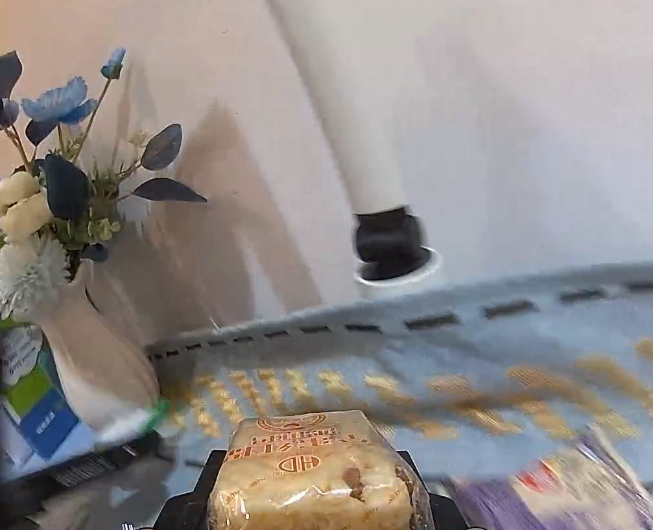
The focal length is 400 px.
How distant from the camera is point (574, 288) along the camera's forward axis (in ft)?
0.553

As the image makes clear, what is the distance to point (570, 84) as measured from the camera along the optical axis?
0.623 feet

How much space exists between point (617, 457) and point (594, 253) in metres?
0.129

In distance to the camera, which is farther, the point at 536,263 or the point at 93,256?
the point at 93,256

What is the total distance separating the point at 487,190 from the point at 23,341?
0.482m

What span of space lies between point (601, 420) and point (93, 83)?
470 mm

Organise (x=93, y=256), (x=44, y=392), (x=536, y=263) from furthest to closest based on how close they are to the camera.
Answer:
(x=44, y=392), (x=93, y=256), (x=536, y=263)

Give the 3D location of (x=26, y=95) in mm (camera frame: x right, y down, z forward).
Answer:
(-328, -221, 335)

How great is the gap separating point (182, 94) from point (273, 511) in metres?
0.307

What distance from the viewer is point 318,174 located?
283mm

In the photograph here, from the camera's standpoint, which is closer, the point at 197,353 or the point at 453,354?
the point at 453,354

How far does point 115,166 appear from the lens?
0.313m

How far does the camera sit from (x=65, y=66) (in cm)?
30.5

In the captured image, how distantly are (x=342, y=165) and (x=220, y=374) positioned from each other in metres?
0.233

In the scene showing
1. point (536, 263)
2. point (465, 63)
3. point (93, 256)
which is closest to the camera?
point (465, 63)

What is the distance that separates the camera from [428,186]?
0.839 feet

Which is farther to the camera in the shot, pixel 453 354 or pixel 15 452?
pixel 15 452

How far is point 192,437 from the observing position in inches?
12.16

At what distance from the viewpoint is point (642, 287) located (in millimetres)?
158

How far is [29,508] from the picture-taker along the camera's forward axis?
132 millimetres

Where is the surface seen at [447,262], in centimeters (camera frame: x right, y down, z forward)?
(8.4, -0.4, 27.1)

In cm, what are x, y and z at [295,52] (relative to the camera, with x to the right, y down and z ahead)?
(-1.3, -10.3, 17.3)

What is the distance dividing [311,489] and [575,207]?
23.4 cm
